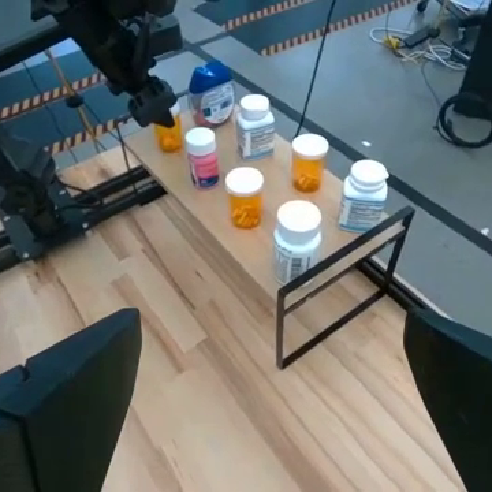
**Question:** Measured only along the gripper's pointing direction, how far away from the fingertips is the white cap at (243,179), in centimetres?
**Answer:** 42.8 centimetres along the approach axis.

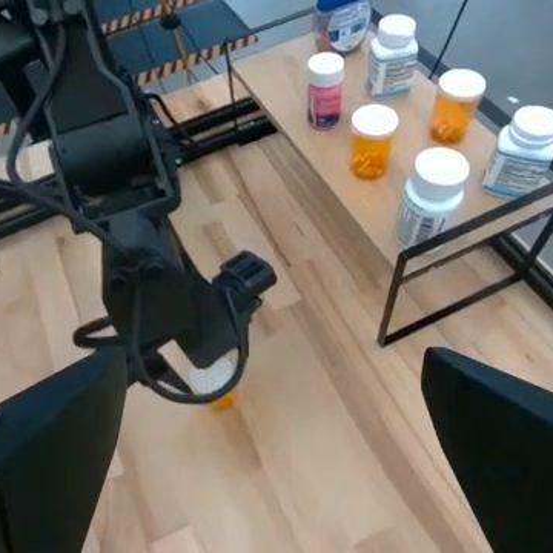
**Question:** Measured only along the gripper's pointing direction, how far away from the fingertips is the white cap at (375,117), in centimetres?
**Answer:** 42.5 centimetres along the approach axis.

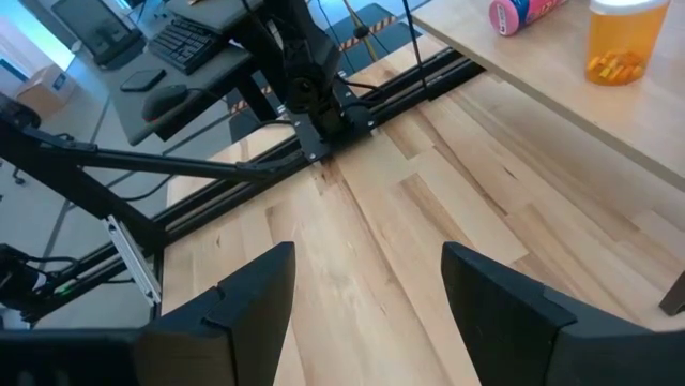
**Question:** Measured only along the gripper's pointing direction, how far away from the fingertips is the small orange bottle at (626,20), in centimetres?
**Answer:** 16.4 centimetres along the approach axis.

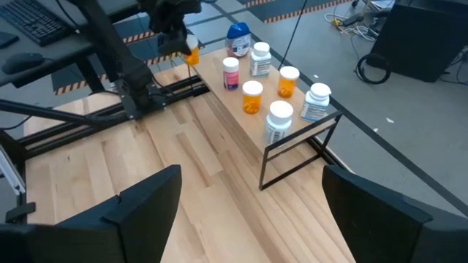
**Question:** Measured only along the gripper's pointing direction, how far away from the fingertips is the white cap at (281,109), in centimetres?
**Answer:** 33.4 centimetres along the approach axis.

